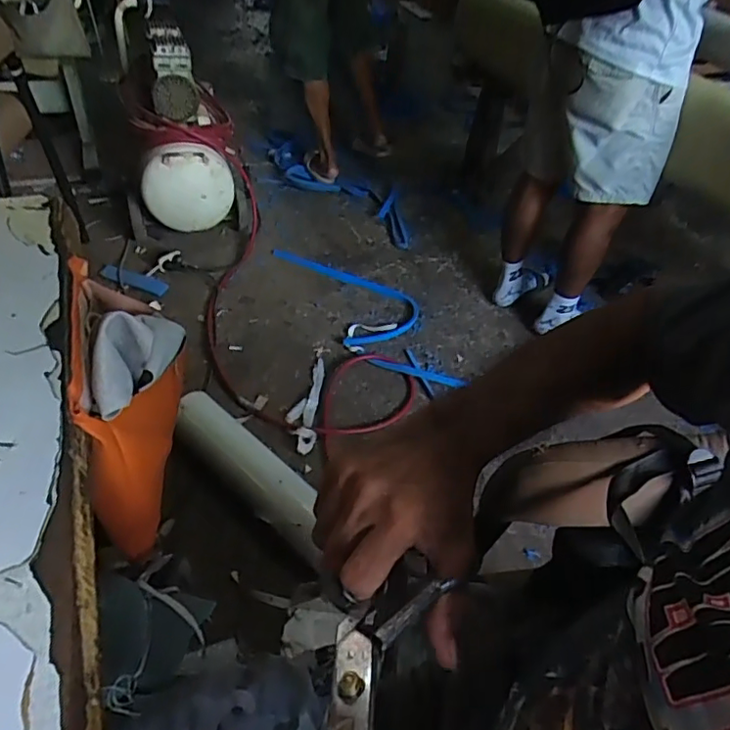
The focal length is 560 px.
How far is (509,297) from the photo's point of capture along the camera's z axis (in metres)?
1.78

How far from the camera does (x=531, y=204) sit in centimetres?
155.4

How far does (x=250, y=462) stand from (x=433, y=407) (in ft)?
2.75

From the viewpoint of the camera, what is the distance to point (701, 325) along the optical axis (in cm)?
35.0

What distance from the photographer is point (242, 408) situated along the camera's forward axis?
1375 mm

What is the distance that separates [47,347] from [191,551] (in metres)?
0.79

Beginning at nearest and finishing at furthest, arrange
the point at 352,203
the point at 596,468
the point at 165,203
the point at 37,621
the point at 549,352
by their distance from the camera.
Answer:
1. the point at 37,621
2. the point at 549,352
3. the point at 596,468
4. the point at 165,203
5. the point at 352,203

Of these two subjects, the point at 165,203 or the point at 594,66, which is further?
the point at 165,203

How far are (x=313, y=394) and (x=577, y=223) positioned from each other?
832 millimetres

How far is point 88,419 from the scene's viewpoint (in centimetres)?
39.8

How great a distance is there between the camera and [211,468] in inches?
45.72

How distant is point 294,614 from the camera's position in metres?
1.03

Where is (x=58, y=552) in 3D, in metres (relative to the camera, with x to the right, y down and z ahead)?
(-0.172, 0.105, 0.316)

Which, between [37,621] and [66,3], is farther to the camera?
[66,3]

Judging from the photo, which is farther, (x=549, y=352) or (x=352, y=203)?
(x=352, y=203)

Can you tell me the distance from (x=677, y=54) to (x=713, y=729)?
132.2cm

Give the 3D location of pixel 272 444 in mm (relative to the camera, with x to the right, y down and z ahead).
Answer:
(-214, 184, 1301)

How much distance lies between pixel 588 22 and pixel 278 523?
4.001ft

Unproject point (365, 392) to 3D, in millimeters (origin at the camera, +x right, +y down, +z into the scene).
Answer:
(1, 72, 1455)

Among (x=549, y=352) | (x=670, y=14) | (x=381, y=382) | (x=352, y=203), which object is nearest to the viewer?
(x=549, y=352)

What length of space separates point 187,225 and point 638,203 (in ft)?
4.26

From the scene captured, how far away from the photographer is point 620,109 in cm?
122.4

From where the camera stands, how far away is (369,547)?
1.020 feet
